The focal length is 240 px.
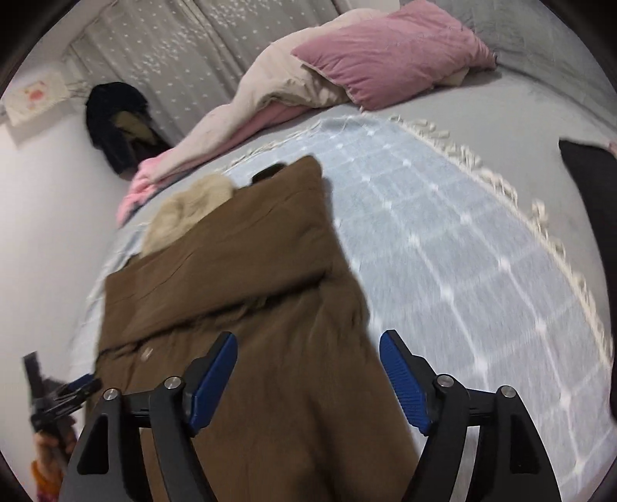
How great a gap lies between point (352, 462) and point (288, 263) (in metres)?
0.186

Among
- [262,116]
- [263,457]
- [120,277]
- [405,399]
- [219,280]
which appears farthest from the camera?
[262,116]

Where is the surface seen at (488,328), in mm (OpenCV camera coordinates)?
(145, 50, 149)

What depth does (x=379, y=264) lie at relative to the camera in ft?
0.756

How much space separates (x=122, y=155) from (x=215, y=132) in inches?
73.82

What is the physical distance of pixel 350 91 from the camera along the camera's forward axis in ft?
1.544

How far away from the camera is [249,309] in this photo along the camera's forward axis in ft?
0.763

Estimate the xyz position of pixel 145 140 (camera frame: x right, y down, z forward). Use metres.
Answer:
(-1.612, -1.237, 1.673)

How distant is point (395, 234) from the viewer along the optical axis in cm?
24.3

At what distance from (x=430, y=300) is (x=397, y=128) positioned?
1.147 feet

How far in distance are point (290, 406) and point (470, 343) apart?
147 mm

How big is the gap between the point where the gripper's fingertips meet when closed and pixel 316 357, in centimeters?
5.4

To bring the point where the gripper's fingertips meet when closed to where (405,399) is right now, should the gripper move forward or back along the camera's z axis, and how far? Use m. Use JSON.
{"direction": "back", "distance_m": 0.052}

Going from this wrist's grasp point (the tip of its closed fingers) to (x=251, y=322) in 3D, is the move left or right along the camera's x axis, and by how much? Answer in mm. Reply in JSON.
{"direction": "left", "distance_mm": 58}

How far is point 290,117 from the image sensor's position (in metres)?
0.636

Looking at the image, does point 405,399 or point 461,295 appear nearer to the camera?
point 405,399

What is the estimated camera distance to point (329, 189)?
33.4cm

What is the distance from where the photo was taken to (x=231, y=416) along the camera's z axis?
0.539 feet

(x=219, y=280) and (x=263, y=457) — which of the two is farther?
(x=219, y=280)

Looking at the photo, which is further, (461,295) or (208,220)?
(208,220)

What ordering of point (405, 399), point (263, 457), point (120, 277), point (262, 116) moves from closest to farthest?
point (405, 399)
point (263, 457)
point (120, 277)
point (262, 116)

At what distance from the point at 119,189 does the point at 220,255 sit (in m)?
2.356

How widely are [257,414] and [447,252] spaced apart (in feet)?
0.735

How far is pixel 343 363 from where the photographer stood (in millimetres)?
162

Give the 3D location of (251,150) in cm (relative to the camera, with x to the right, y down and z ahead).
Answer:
(-16.1, -31.8, 58.7)

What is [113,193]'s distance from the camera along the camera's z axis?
1.598m

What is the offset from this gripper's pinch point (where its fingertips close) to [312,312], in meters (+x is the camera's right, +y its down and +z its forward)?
(0.001, 0.003, 0.074)
